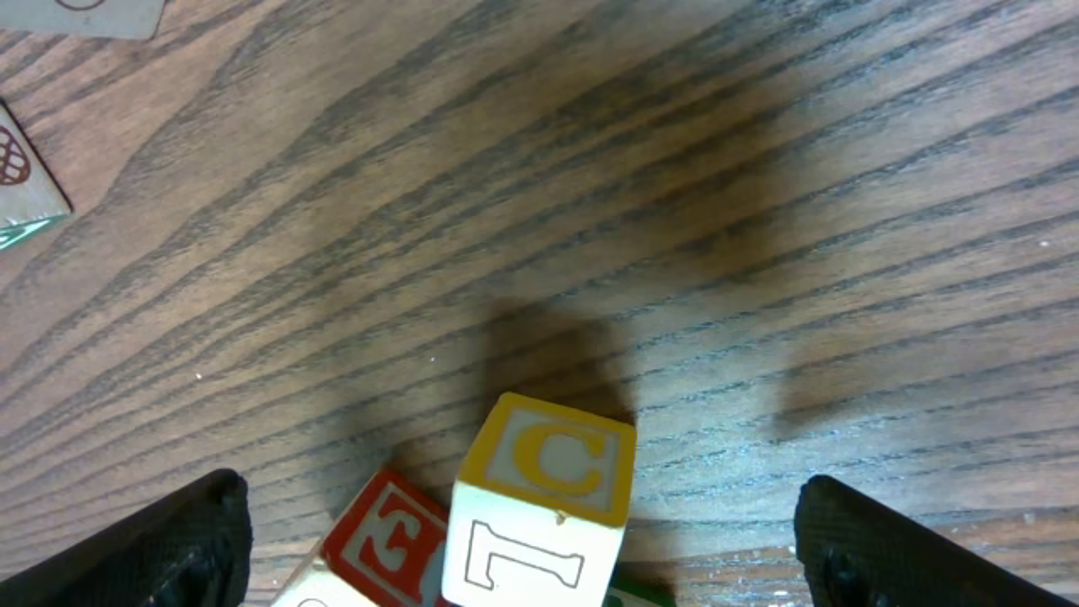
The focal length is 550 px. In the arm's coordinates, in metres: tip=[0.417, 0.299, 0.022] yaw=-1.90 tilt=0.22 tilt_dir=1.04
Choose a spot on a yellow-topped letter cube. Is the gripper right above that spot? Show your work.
Yellow-topped letter cube: at (545, 479)
Where the gripper would land: (533, 502)
Offset right in the picture: about 0.001 m
Offset up in the picture: about 0.003 m
Picture right, in the arm's axes = (cos(yaw), sin(yaw)) = (cos(-1.90), sin(-1.90)) = (-0.323, -0.946)
Picture up, in the arm's axes = (-sin(yaw), cos(yaw)) = (0.946, -0.323)
Move = offset right * picture right + offset up * picture up = 0.001 * (-0.323, -0.946) + 0.003 * (0.946, -0.323) = (0.003, -0.002) m
Target = tip + move = (0.417, 0.299) + (0.003, -0.002) = (0.420, 0.297) m
Length of the move = sqrt(0.003^2 + (-0.002)^2) = 0.004 m
Lined up (within 0.02 m)? 0.004 < 0.02, so yes
